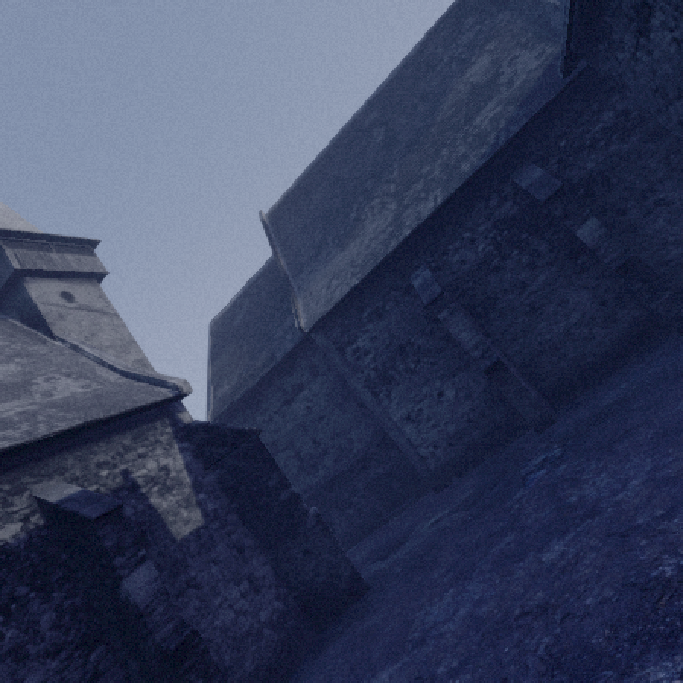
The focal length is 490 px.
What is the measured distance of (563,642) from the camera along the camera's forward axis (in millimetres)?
5856

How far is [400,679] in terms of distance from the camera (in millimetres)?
7683

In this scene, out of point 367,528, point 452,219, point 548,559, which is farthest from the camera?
point 367,528

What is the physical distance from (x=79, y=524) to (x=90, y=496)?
651mm

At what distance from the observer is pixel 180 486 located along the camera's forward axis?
12.0 metres

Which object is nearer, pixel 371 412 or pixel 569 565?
pixel 569 565

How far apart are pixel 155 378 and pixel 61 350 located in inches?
139

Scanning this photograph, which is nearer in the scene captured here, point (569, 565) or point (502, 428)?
point (569, 565)

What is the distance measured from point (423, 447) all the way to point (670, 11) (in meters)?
12.8

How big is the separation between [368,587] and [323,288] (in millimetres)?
9688

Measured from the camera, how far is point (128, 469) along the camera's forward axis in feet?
36.8

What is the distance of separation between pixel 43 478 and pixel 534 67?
17.1 metres

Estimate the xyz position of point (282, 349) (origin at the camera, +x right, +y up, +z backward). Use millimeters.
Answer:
(-2339, -221, -18763)

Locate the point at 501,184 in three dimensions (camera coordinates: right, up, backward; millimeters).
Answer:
(4837, 4846, -14914)

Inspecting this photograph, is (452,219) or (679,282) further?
(452,219)

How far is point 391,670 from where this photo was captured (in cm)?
814

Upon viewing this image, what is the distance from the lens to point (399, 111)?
18268 millimetres

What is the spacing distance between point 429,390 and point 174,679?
10726 millimetres

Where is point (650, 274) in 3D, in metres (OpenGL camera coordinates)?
(7.73, 1.76, -12.78)

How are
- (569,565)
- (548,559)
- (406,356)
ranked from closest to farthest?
(569,565) < (548,559) < (406,356)

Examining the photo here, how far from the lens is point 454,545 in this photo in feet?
36.8

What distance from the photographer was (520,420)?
15574mm

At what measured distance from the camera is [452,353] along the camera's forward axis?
633 inches
